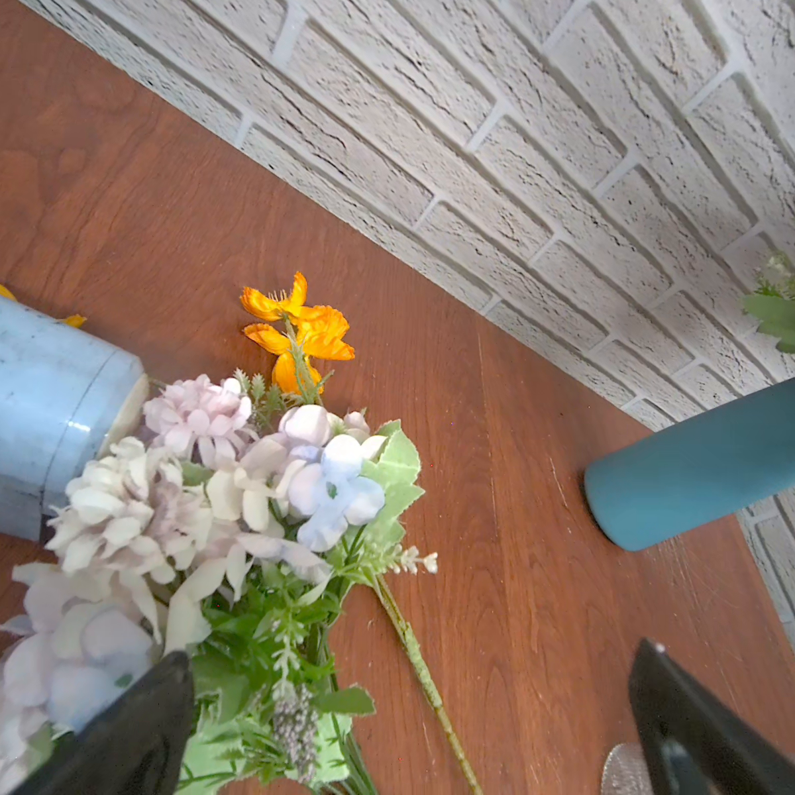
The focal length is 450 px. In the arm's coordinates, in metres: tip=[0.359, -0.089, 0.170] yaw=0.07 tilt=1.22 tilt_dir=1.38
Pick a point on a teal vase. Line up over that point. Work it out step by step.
Teal vase: pixel (737, 454)
Going straight down, the gripper lands at: (267, 718)
Error right in the picture: about 0.354 m
Error up in the picture: about 0.193 m
Picture right, in the arm's axes = (cos(yaw), sin(yaw)) = (cos(0.07), sin(0.07)) = (0.998, 0.070)
Picture up, in the arm's axes = (-sin(yaw), cos(yaw)) = (-0.070, 0.998)
Move = error right * picture right + error up * picture up = 0.354 * (0.998, 0.070) + 0.193 * (-0.070, 0.998) = (0.340, 0.217) m
Target = tip + move = (0.359, -0.089) + (0.340, 0.217) = (0.699, 0.128) m
Distance to move = sqrt(0.340^2 + 0.217^2) = 0.403 m
Lined up to begin with (within 0.02 m)? 0.403 >= 0.02, so no
